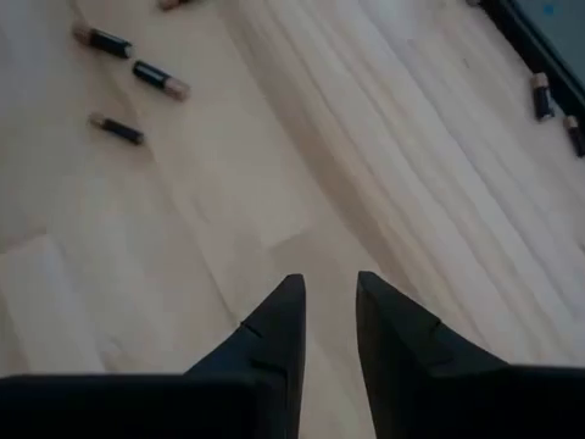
[request] Given the spot at (x=235, y=49) and the spot at (x=453, y=320), return the one farther from the camera.
[reply] spot at (x=235, y=49)
[request] What's the distance between the spot at (x=453, y=320) and the spot at (x=356, y=54), in cm? Leave out the unit.
[reply] 26.0
[request] Distance, the spot at (x=521, y=346) to the spot at (x=563, y=355), in cm? Leave out the unit.
[reply] 3.8
